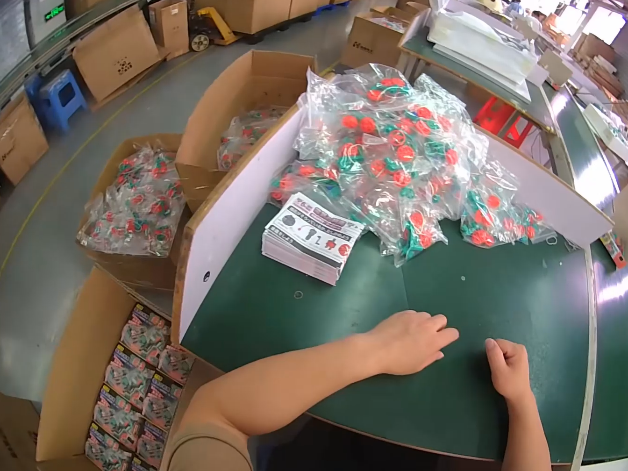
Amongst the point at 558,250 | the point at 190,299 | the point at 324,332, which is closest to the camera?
the point at 190,299

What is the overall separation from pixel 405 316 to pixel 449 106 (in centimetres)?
43.0

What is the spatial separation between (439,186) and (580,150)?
1512 mm

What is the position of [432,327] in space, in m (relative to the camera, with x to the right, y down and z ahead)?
(0.160, 0.128, 0.359)

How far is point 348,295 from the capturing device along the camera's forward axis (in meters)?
0.444

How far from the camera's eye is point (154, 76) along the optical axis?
2621 mm

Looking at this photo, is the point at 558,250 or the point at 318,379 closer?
the point at 318,379

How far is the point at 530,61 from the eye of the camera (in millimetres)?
919

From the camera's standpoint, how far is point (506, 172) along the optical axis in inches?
20.09

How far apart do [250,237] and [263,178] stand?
0.100m

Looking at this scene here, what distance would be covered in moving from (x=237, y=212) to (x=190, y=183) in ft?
1.495

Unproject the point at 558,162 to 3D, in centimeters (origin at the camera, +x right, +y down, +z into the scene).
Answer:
(95.0, -31.1, 81.2)

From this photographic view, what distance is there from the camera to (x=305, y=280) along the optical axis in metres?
0.445

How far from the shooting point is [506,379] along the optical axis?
31.6cm

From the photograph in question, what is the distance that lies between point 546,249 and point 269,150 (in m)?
0.659

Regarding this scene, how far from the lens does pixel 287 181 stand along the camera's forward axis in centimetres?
48.3

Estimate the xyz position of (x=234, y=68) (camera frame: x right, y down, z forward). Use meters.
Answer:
(-0.358, -0.684, 1.025)

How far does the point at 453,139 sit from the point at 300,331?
413mm

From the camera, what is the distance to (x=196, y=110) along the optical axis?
0.834 m

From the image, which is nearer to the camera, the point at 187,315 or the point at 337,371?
the point at 337,371

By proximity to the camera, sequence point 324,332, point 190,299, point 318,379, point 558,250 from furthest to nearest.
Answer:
point 558,250, point 324,332, point 190,299, point 318,379

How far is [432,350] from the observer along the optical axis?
0.351m
